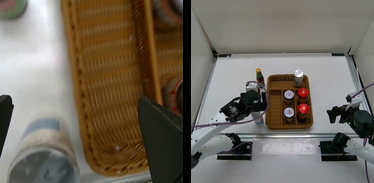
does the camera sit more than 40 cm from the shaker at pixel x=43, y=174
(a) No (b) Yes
(a) No
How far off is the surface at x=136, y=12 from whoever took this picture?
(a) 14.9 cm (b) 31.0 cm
(b) 31.0 cm
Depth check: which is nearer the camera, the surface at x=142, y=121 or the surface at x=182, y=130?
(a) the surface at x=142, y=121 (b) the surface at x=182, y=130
(b) the surface at x=182, y=130
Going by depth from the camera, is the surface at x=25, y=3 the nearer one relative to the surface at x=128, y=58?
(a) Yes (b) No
(a) Yes
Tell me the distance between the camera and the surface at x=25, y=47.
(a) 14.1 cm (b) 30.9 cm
(b) 30.9 cm
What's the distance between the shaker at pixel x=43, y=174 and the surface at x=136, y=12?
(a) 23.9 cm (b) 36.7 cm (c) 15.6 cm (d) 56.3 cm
(a) 23.9 cm
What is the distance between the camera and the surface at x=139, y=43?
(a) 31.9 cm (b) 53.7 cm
(a) 31.9 cm
